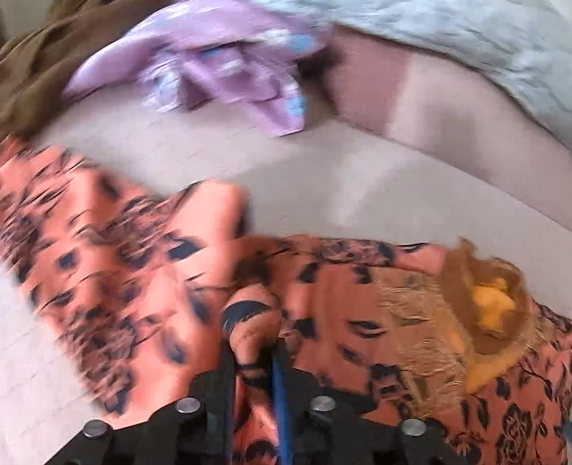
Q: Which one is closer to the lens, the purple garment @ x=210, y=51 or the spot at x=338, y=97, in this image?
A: purple garment @ x=210, y=51
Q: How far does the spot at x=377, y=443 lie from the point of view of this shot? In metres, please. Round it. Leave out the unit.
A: 0.06
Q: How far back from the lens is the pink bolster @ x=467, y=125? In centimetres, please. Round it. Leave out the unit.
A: 37
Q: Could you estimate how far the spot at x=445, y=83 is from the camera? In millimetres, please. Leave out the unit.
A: 335
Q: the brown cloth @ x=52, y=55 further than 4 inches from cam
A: yes
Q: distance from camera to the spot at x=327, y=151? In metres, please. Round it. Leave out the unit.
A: 0.35
